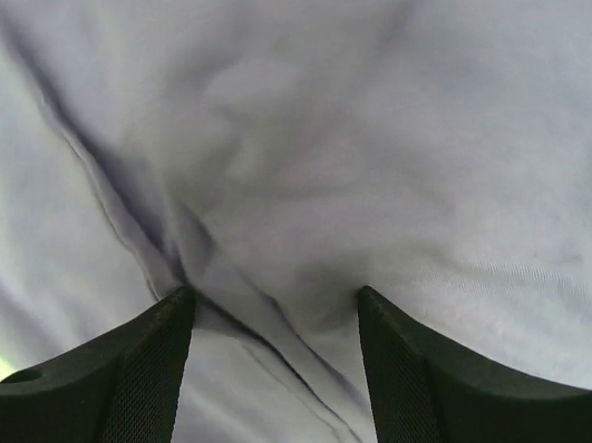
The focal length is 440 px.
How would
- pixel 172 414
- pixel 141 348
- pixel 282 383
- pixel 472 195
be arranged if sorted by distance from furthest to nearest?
pixel 282 383
pixel 472 195
pixel 172 414
pixel 141 348

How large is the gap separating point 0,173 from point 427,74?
138 mm

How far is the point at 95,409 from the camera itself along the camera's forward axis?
0.069m

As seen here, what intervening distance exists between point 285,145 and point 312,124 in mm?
10

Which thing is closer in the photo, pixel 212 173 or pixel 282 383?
pixel 212 173

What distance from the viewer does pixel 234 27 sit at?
0.397 feet

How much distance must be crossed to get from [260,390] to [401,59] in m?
0.131

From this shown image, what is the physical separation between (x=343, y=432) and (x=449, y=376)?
0.123 meters

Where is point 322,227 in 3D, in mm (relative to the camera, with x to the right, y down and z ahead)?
(9, 2, 143)

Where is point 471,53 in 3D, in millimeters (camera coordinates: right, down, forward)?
(47, -45, 121)

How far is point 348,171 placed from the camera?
136mm

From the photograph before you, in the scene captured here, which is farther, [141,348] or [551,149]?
[551,149]

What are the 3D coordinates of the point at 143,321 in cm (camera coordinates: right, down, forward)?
(-3.8, 2.5, 10.7)

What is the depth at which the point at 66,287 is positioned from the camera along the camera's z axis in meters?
0.159

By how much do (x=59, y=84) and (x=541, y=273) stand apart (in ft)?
0.535

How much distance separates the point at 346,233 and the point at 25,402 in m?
0.107

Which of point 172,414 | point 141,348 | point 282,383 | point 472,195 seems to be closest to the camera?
point 141,348

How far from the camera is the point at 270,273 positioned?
148 millimetres

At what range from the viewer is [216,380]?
0.562ft

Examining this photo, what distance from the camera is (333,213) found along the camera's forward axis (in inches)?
5.56

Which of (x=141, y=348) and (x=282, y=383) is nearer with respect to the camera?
(x=141, y=348)

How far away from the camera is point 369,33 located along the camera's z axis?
12.0cm

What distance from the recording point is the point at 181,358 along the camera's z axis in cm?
12.6
